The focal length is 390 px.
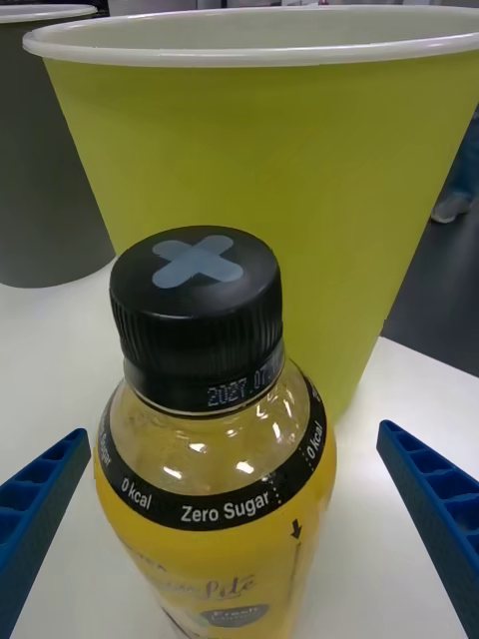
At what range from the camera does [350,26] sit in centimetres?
23.4

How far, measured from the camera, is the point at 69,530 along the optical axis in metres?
0.232

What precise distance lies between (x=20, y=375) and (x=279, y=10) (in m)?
0.330

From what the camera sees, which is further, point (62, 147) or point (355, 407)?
point (62, 147)

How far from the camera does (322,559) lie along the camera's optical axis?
0.707 ft

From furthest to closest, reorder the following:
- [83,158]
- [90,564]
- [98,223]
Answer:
[98,223], [90,564], [83,158]

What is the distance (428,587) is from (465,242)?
2.001 meters

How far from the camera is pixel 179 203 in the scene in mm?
146

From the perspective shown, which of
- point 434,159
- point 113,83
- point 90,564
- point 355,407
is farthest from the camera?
point 355,407

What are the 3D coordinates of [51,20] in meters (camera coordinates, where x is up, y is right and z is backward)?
(0.224, -0.136, -0.287)

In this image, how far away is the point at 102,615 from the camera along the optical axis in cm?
19.9

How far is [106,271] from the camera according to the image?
1.456 feet

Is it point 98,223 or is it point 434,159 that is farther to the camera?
point 98,223

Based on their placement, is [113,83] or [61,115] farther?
[61,115]

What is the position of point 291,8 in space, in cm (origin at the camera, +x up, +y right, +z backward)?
(20.2, 3.6, -25.0)

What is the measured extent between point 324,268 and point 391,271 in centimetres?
4.5

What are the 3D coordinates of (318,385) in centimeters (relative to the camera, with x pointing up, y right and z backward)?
(-3.6, 4.8, -22.8)

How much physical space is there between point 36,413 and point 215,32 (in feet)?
0.972

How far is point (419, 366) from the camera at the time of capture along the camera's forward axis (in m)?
0.320

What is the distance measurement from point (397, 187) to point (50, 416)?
0.910 feet

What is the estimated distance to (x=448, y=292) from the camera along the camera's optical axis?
157.2 cm

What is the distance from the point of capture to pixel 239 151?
125 millimetres

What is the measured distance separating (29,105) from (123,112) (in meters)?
0.242
